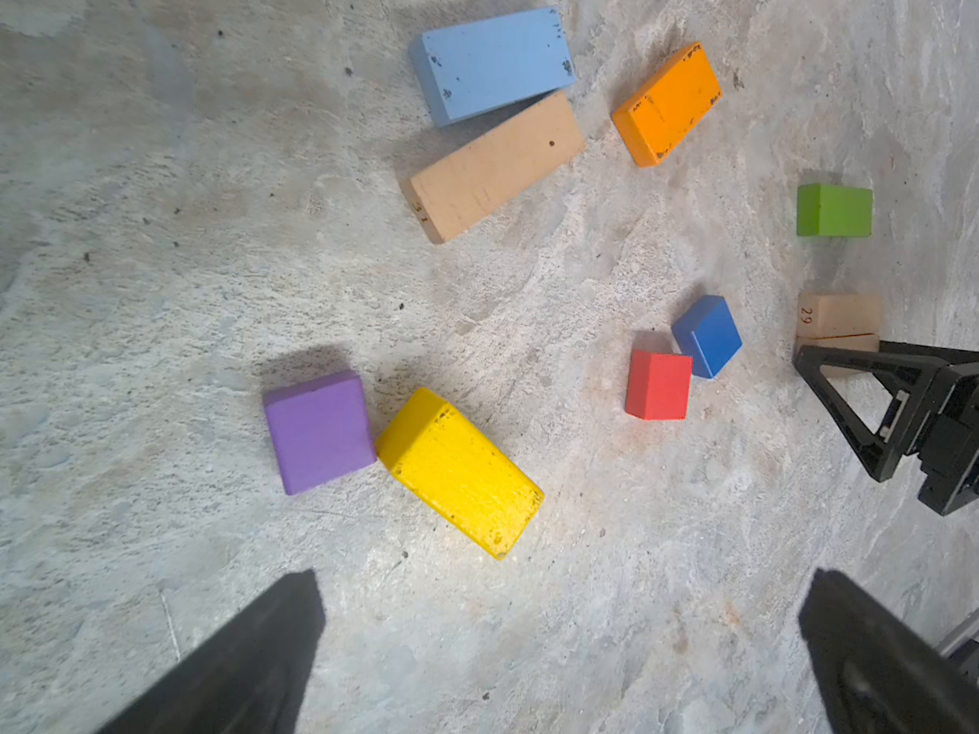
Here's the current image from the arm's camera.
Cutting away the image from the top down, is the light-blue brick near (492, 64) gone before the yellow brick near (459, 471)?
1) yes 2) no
1
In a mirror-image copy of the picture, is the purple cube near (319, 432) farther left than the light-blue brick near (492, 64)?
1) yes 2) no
2
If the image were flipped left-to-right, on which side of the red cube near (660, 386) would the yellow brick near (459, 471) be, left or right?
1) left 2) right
2
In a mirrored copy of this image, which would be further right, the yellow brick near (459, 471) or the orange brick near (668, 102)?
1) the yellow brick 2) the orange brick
1
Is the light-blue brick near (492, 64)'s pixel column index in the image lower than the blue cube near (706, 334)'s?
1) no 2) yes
2
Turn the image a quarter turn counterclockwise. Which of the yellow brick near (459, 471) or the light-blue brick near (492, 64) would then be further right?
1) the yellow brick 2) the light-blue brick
1
